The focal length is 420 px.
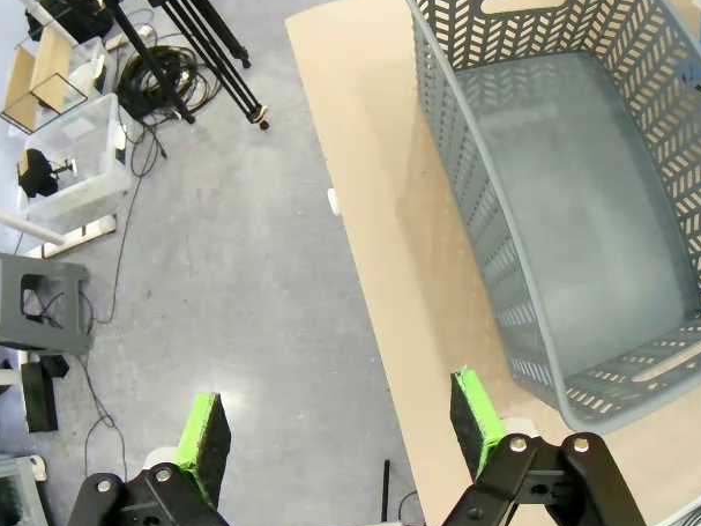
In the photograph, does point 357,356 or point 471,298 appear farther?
point 357,356

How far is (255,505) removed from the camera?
112.8cm

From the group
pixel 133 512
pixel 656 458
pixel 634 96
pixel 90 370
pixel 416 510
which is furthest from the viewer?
pixel 90 370

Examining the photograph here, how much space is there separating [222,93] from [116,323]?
0.927 metres

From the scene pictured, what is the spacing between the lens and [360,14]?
0.380m

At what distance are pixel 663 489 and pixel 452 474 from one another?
209 mm

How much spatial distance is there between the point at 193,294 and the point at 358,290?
1.759ft

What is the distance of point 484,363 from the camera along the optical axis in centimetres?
30.4

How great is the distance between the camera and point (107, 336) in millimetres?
1303

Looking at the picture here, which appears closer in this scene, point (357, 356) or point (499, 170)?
point (499, 170)

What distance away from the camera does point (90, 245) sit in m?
1.386

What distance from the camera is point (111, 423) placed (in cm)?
124.0

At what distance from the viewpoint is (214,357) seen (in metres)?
1.234

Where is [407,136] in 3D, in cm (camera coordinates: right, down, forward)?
(4.9, -10.8, 34.7)

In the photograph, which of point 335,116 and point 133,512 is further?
point 335,116

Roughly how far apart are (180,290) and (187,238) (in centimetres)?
17.6

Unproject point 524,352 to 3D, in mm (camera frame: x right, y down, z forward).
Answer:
(107, 55, 238)

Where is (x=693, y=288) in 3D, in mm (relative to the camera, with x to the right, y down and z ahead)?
(310, 22, 285)

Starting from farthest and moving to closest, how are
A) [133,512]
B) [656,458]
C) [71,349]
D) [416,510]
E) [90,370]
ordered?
[90,370] → [71,349] → [416,510] → [656,458] → [133,512]

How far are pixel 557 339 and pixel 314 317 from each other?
96.4cm

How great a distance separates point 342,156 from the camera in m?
0.351

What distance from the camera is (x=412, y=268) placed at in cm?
32.5

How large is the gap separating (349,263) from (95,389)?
1.031 metres
